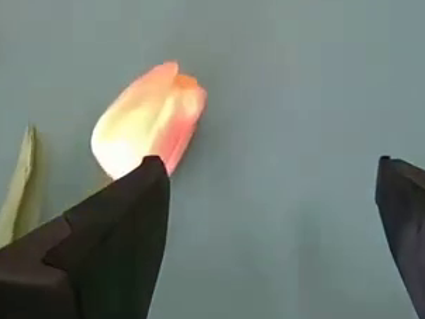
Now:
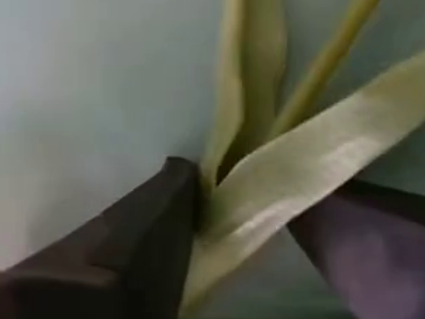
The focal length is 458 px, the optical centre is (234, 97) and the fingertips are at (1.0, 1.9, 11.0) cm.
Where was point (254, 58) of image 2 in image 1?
[20, 223]
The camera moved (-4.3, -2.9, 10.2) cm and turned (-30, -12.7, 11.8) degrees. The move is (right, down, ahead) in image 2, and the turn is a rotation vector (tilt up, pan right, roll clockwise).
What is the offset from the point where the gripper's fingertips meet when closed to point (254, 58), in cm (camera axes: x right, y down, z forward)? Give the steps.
Match in image 1: (20, 223)
Lens distortion: small
With the camera's turn undone = (20, 223) rotated by (30, 12.7, -11.8) degrees = (141, 6)
Disparity in x = 141 − 254 = -113 px
Pixels from centre = 141 − 234 = -93 px
Depth = (focal length × move right − pixels from centre × move ahead) ÷ disparity = (458 × (-4.3) − (-93) × 10.2) ÷ (-113) = (-1969.4 − (-948.6)) ÷ (-113) = -1020.8 ÷ (-113) = 9.0 cm
Right of the camera = (x − centre x) × depth ÷ focal length = (254 − 234) × 9.0 ÷ 458 = 0.4 cm
Down from the camera = (y − centre y) × depth ÷ focal length = (58 − 97) × 9.0 ÷ 458 = -0.8 cm
From the fingertips = (right, down, depth) − fingertips = (0.4, -0.8, 9.0) − (1.0, 1.9, 11.0) = (-0.6, -2.7, -2.0) cm
Between the fingers? no
